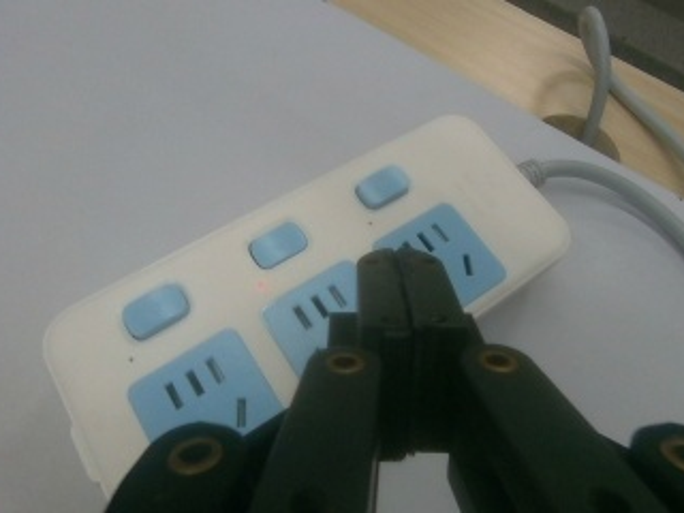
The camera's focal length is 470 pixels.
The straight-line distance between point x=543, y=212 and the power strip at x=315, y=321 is 0.092 m.
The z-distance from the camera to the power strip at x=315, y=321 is 0.142 m.
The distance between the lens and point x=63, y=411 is 0.154 m.
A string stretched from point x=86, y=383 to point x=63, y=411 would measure 0.035 m.
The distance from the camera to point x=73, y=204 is 0.185 m.
